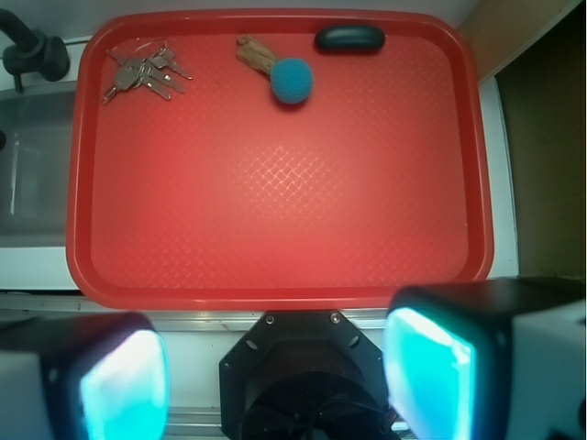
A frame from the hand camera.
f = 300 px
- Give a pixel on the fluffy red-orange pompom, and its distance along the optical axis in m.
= No fluffy red-orange pompom in view.
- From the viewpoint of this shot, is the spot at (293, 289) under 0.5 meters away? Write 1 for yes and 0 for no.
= 1
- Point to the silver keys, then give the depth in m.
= (142, 72), 0.300 meters
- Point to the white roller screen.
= No white roller screen in view.
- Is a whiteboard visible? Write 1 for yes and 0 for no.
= 0
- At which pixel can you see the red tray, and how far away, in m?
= (274, 293), 0.278 meters
